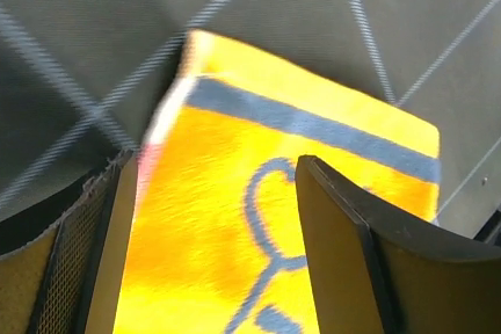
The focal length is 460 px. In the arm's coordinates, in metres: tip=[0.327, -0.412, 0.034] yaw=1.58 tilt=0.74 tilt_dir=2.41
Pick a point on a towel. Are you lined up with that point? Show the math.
Towel: pixel (217, 302)
Spot straight below the gripper: (200, 149)
Offset right in the image ≈ 0.002 m
Offset up in the image ≈ -0.063 m
Image right, in the arm's axes = (cos(yaw), sin(yaw)) = (cos(1.58), sin(1.58)) = (-0.009, 1.000)
Image up, in the arm's axes = (-sin(yaw), cos(yaw)) = (-1.000, -0.009)
Move = offset right × image right + offset up × image up = 0.002 × (-0.009, 1.000) + (-0.063) × (-1.000, -0.009) = (0.063, 0.003) m
New position = tip + move = (0.327, -0.412) + (0.063, 0.003) = (0.390, -0.409) m
Distance to move = √(0.063² + 0.003²) = 0.063 m
Lined up (within 0.02 m)? 0.063 ≥ 0.02, so no
